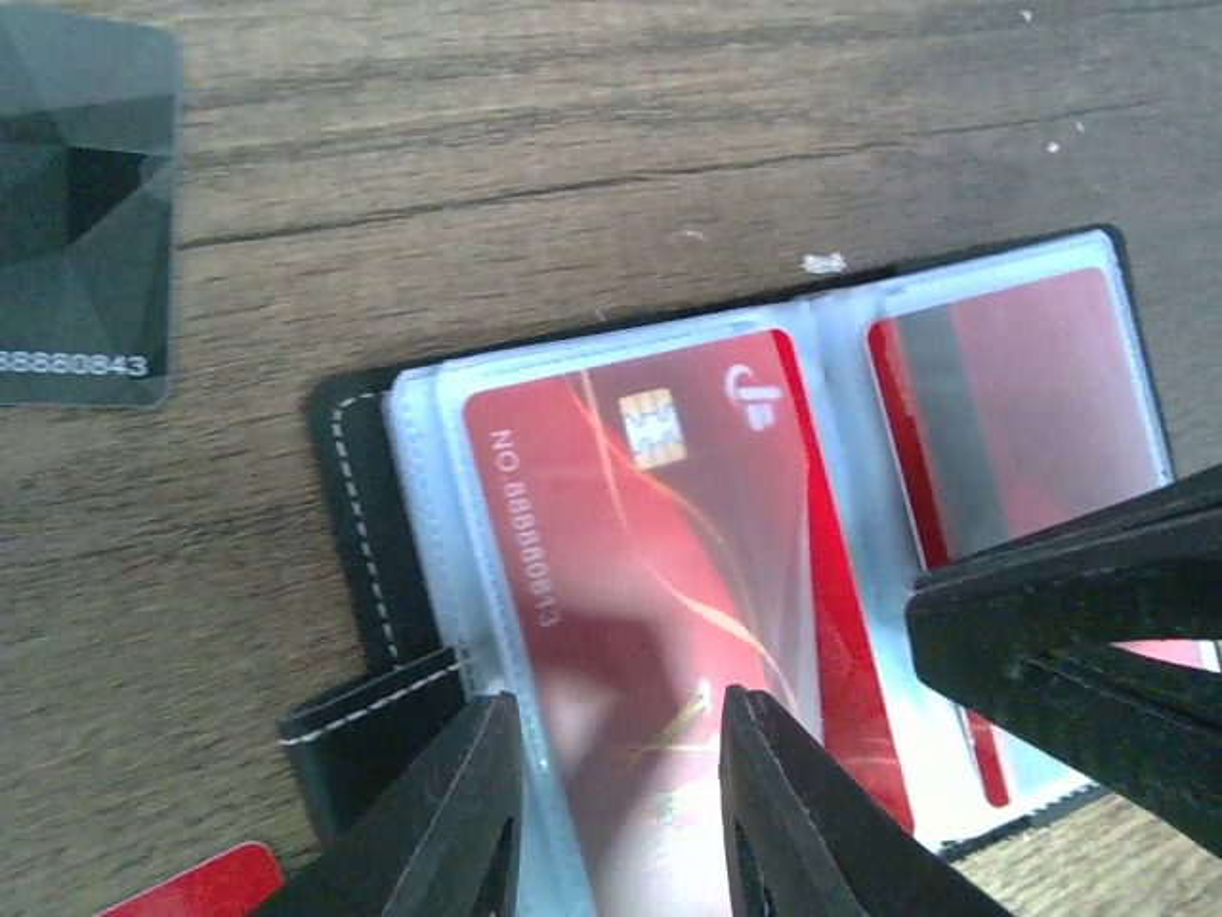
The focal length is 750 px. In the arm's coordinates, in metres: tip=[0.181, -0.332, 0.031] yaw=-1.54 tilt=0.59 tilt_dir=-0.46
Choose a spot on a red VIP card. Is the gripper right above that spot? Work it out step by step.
Red VIP card: pixel (655, 511)
Spot straight below the gripper: (605, 722)
Offset right in the picture ≈ 0.008 m
Offset up in the picture ≈ 0.029 m
Picture right, in the arm's axes = (cos(yaw), sin(yaw)) = (cos(-1.54), sin(-1.54)) = (0.031, -1.000)
Picture up, in the arm's axes = (-sin(yaw), cos(yaw)) = (1.000, 0.031)
Move = offset right · picture right + offset up · picture up = 0.008 · (0.031, -1.000) + 0.029 · (1.000, 0.031) = (0.029, -0.007) m
Goal = tip + move = (0.181, -0.332) + (0.029, -0.007) = (0.210, -0.339) m
Distance to move = √(0.029² + (-0.007)²) = 0.030 m
Lined up (within 0.02 m)? 0.030 ≥ 0.02, so no
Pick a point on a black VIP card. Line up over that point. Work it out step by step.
Black VIP card: pixel (86, 85)
Spot straight below the gripper: (605, 722)
Offset right in the picture ≈ -0.069 m
Offset up in the picture ≈ 0.087 m
Picture right, in the arm's axes = (cos(yaw), sin(yaw)) = (cos(-1.54), sin(-1.54)) = (0.031, -1.000)
Picture up, in the arm's axes = (-sin(yaw), cos(yaw)) = (1.000, 0.031)
Move = offset right · picture right + offset up · picture up = -0.069 · (0.031, -1.000) + 0.087 · (1.000, 0.031) = (0.085, 0.072) m
Goal = tip + move = (0.181, -0.332) + (0.085, 0.072) = (0.266, -0.260) m
Distance to move = √(0.085² + 0.072²) = 0.111 m
Lined up before the move (within 0.02 m)? 0.111 ≥ 0.02, so no
